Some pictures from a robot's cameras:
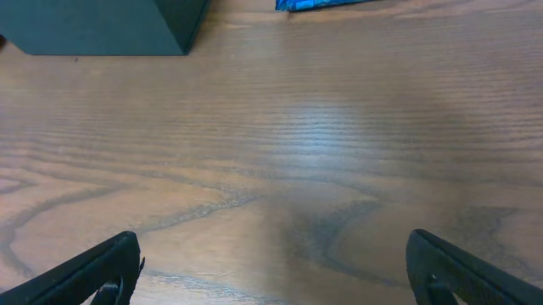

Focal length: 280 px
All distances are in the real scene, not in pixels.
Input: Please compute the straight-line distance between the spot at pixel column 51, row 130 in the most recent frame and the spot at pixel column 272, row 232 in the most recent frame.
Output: 9.0 inches.
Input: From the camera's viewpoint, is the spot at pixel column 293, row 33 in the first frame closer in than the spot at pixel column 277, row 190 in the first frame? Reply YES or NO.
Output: NO.
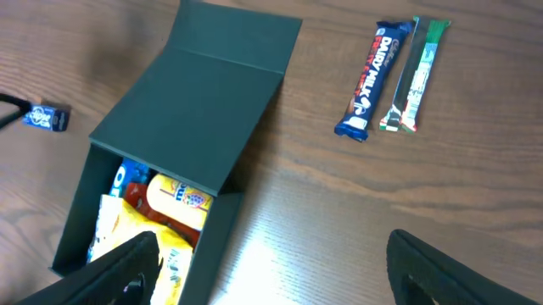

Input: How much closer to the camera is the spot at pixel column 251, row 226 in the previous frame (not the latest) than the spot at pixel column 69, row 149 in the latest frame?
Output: 11.4 inches.
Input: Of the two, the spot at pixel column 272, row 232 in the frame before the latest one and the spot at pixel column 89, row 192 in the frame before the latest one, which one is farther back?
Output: The spot at pixel column 89, row 192 in the frame before the latest one.
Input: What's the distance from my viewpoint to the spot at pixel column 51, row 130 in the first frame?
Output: 9.9 inches.
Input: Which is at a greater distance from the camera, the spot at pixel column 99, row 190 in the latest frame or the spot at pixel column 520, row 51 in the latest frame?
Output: The spot at pixel column 99, row 190 in the latest frame.
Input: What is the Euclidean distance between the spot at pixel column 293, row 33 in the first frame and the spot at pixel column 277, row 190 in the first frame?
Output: 6.3 inches.
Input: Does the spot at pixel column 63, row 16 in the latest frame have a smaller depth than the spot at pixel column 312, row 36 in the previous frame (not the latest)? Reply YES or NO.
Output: NO.
